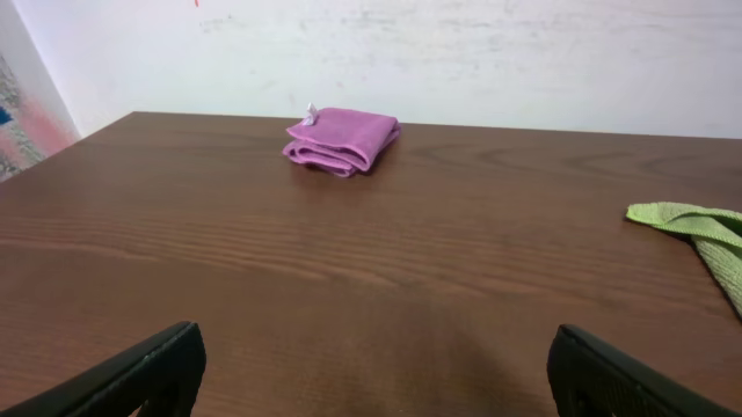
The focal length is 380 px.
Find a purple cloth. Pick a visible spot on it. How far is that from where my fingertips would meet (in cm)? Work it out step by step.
Where the fingertips would meet: at (370, 342), depth ≈ 9.5 cm
Purple cloth: at (339, 144), depth ≈ 45.3 cm
Ahead = object depth − fingertip depth = 45.3 − 9.5 = 35.8 cm
Right of the fingertips ≈ -4.1 cm
Down from the fingertips ≈ -11.2 cm
Distance = √(ahead² + right² + down²) = √(35.8² + (-4.1)² + (-11.2)²) = 37.7 cm
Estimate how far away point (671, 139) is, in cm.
54.4
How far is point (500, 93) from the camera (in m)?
0.587
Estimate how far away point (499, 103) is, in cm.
59.5
